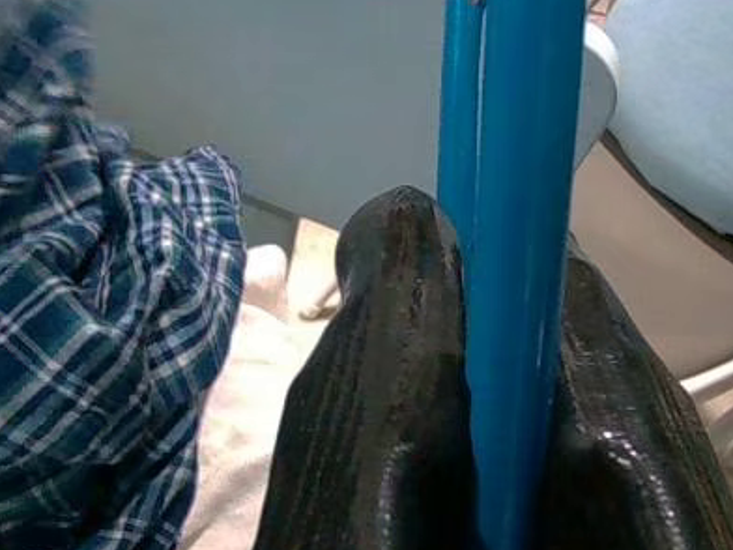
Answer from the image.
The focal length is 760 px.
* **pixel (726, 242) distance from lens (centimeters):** 64.5
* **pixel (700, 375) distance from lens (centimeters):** 55.5
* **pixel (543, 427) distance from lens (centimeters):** 6.2
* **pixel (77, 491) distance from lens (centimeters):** 23.1
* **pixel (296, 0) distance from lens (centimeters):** 40.0
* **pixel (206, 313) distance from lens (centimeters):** 26.1
